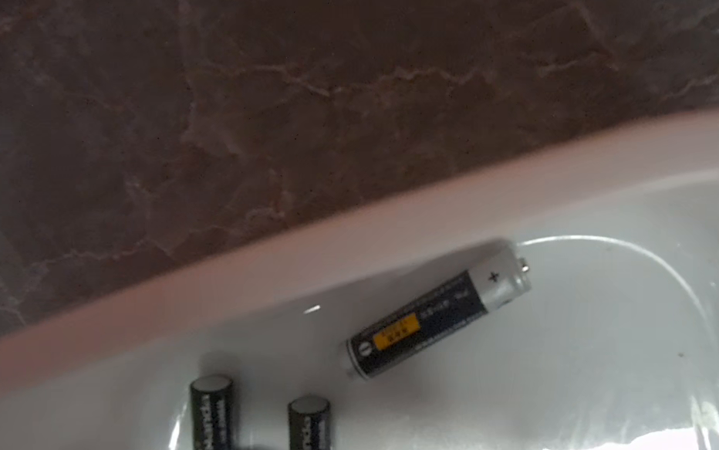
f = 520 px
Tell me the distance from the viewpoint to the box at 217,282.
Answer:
5.1cm.
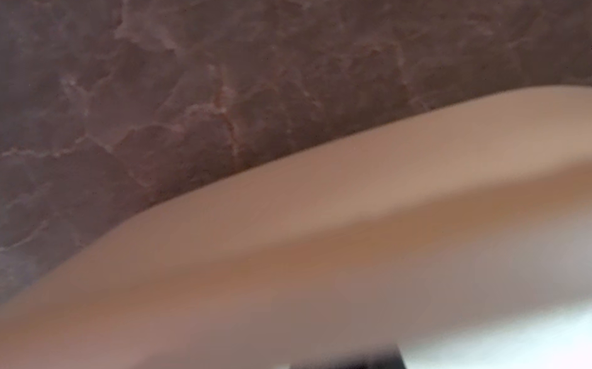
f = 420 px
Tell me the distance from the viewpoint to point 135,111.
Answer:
9.6cm.
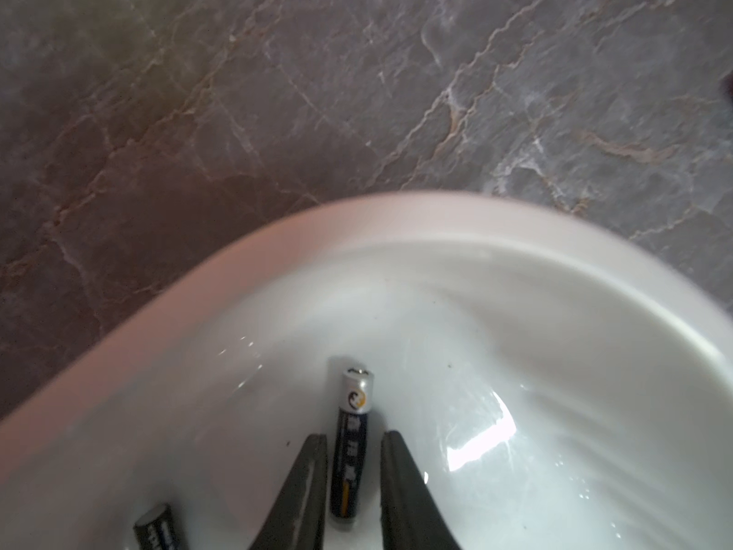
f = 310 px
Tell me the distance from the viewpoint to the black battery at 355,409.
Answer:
9.7cm.
